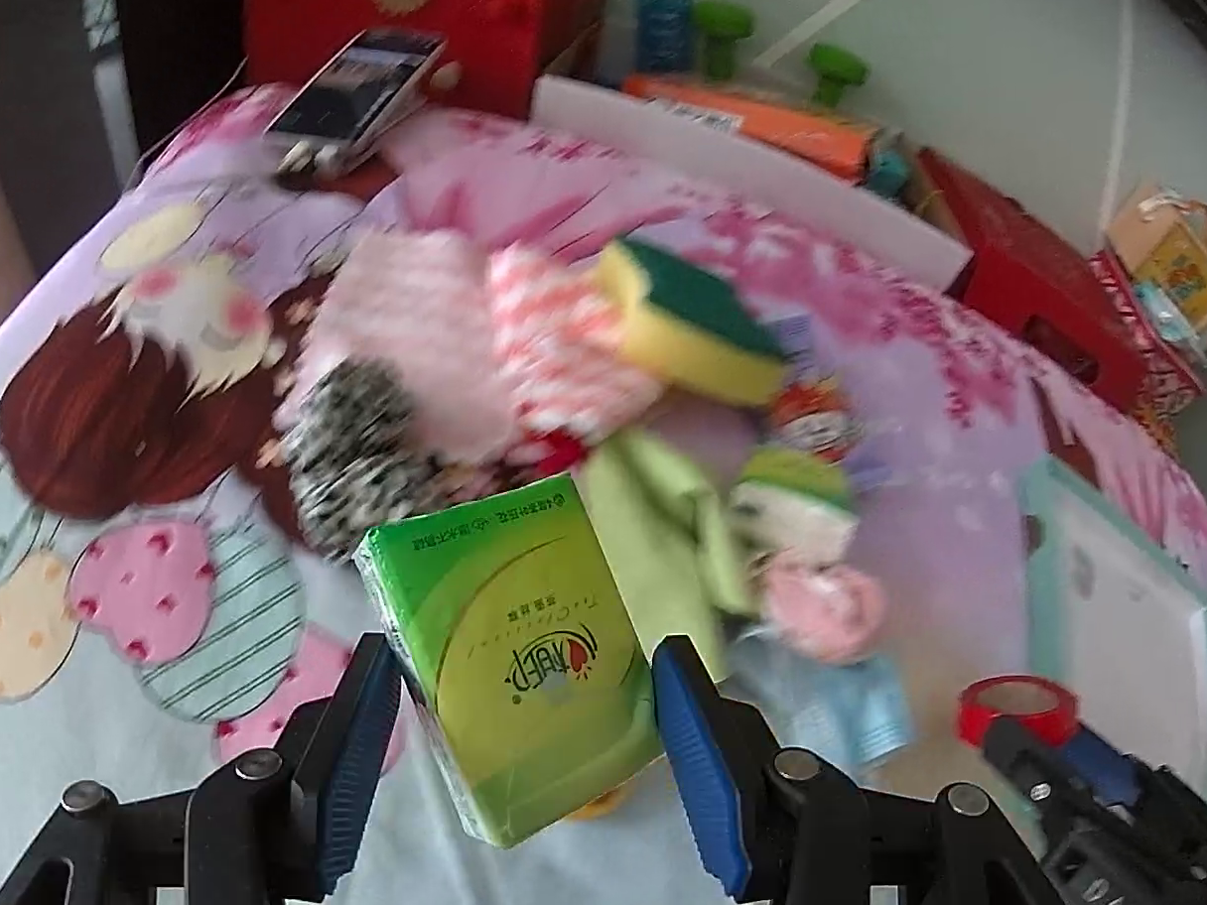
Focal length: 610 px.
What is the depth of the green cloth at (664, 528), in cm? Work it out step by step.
Physical size ≈ 9.3 cm
Opposite edges: (625, 429), (724, 676)
Apparent size = √((724 − 625)² + (676 − 429)²) = 266 px
Depth = focal length × physical size / apparent size = 610 × 9.3 / 266 = 21.3 cm
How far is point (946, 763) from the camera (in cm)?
20.5
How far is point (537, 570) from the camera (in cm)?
11.3
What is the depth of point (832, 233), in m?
0.435
